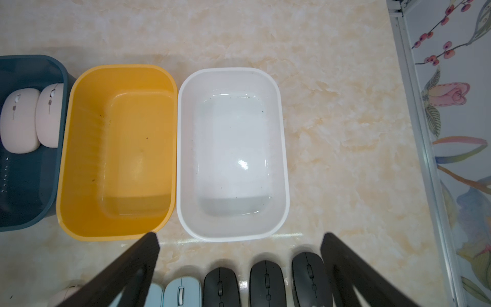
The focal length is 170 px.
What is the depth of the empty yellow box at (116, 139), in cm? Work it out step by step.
Real size ~ 24.4 cm
Opposite edges: (115, 240), (118, 64)
Size in pixels = sqrt((118 - 115)**2 + (240 - 64)**2) = 176 px
Distance from the camera = focal length * real size / size in pixels = 170 * 24.4 / 176 = 23.6 cm
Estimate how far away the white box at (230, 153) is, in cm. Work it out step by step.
Real size ~ 24.7 cm
Opposite edges: (227, 67), (234, 241)
Size in pixels = sqrt((234 - 227)**2 + (241 - 67)**2) = 174 px
Distance from the camera = focal length * real size / size in pixels = 170 * 24.7 / 174 = 24.1 cm
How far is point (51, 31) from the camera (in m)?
0.350
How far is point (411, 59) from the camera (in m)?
0.424
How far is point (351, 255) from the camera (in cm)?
7.4
